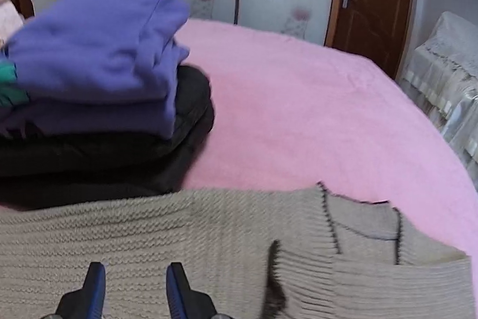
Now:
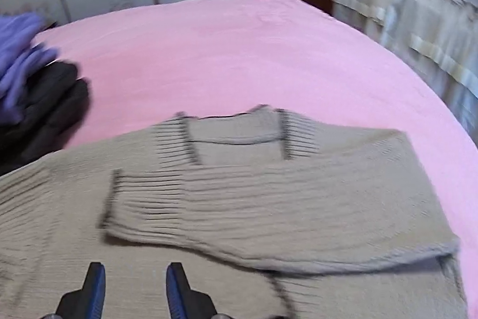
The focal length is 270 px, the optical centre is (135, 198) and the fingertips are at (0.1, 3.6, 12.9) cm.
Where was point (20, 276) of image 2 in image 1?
out of view
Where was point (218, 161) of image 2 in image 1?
[351, 251]
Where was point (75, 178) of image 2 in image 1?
[219, 231]
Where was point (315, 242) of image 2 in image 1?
out of view
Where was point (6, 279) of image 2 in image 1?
out of view
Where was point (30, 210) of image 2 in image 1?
[160, 258]
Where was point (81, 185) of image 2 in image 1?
[228, 244]
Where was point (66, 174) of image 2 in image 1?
[208, 222]
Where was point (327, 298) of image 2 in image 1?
out of view
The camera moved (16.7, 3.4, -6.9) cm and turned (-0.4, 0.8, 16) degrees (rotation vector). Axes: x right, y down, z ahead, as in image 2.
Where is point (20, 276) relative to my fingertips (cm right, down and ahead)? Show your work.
Match in image 1: out of view, so can't triangulate
Depth by eye ≈ 25.8 cm
Right of the camera ≈ -12.0 cm
Down from the camera ≈ 8.2 cm
From the fingertips = (right, down, depth) - fingertips = (-12.0, 8.2, 25.8) - (0.1, 3.6, 12.9) = (-12.1, 4.6, 12.9) cm
Would the fingertips close on that exact spot? no
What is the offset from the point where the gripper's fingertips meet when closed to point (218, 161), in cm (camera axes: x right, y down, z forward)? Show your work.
Match in image 1: (351, 251)
Lens distortion: too large to triangulate
Depth by eye ≈ 31.2 cm
Right of the camera ≈ 10.0 cm
Down from the camera ≈ -4.5 cm
From the fingertips = (right, down, depth) - fingertips = (10.0, -4.5, 31.2) - (0.1, 3.6, 12.9) = (9.9, -8.1, 18.3) cm
Would the fingertips close on that exact spot? no
